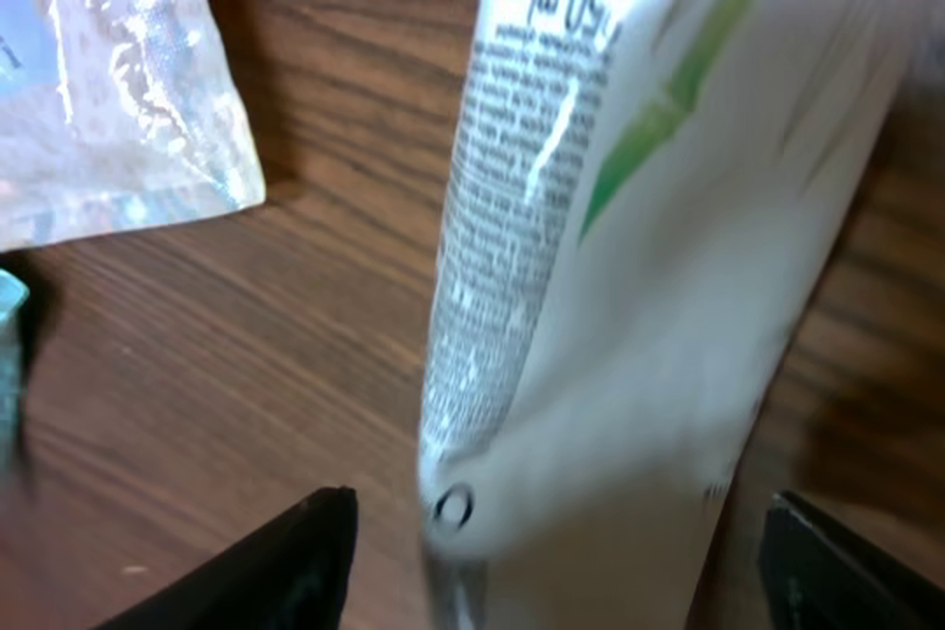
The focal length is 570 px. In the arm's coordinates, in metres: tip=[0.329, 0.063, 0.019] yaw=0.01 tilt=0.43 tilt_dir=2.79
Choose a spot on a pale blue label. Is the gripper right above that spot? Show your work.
Pale blue label: pixel (28, 49)
Going straight down, the gripper lands at: (553, 521)
Error right in the image ~ -0.131 m
Error up in the image ~ 0.081 m
Image right, in the arm's axes = (cos(yaw), sin(yaw)) = (cos(0.01), sin(0.01)) = (1.000, 0.010)
Image up, in the arm's axes = (-sin(yaw), cos(yaw)) = (-0.010, 1.000)
Move = error right * image right + error up * image up = -0.131 * (1.000, 0.010) + 0.081 * (-0.010, 1.000) = (-0.132, 0.080) m
New position = tip + move = (0.329, 0.063) + (-0.132, 0.080) = (0.197, 0.143) m
Distance to move = sqrt((-0.132)**2 + 0.080**2) = 0.154 m
Lined up (within 0.02 m)? 0.154 >= 0.02, so no
